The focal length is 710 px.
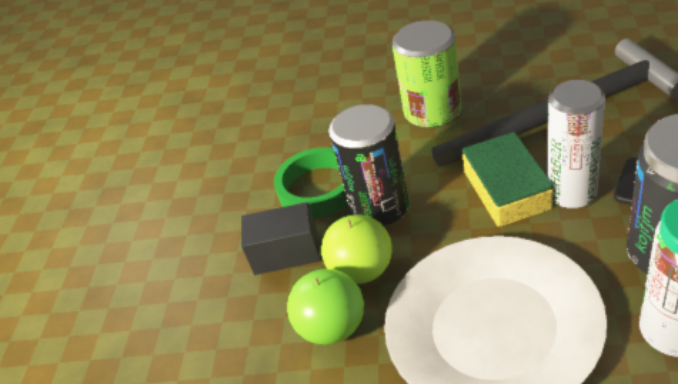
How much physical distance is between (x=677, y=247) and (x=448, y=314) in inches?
9.15

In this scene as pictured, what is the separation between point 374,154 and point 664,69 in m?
0.401

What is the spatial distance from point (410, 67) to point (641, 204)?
12.77 inches

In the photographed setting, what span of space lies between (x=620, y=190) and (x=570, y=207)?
5.8cm

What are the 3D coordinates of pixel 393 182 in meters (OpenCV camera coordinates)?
(0.057, -0.010, 0.739)

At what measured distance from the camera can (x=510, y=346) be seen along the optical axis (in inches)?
24.81

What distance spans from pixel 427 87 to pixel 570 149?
0.215 metres

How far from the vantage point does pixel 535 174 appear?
0.737m

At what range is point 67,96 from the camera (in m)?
1.097

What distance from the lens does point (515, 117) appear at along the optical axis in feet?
2.717

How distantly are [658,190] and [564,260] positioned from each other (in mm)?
125

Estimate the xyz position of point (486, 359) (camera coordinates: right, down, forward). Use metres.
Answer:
(0.132, 0.151, 0.626)

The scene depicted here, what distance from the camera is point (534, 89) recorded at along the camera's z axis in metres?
0.902

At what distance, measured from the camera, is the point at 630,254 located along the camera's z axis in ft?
2.194

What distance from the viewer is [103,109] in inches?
41.50

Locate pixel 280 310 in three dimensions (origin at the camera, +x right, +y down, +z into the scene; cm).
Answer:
(-5.8, 11.9, 72.3)

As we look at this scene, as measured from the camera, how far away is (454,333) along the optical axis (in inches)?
25.72

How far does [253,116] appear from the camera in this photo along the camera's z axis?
974 millimetres
